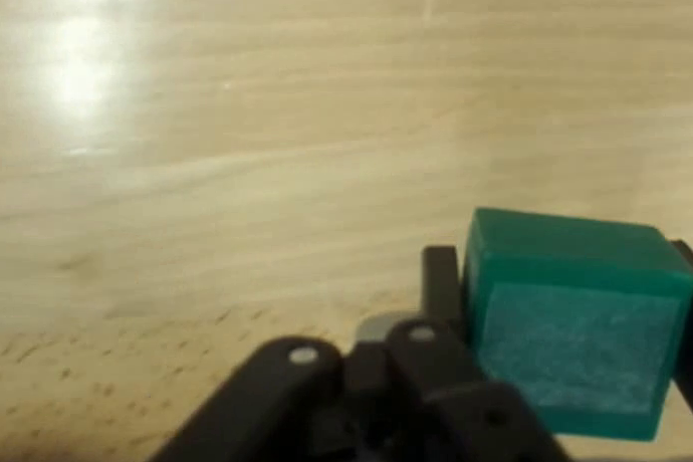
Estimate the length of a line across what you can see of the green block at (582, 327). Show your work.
True size ≈ 4.0 cm
Opposite edges: (467, 315), (682, 338)
Size in pixels = √((682 - 467)² + (338 - 315)²) = 216 px
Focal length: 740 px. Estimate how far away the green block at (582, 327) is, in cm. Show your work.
Distance from the camera = focal length · true size / size in pixels = 740 · 4.0 / 216 = 13.7 cm
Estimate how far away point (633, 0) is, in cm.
19.3
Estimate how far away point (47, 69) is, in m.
0.212
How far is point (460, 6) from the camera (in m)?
0.197
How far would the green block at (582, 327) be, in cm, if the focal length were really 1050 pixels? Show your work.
Distance from the camera = focal length · true size / size in pixels = 1050 · 4.0 / 216 = 19.4 cm
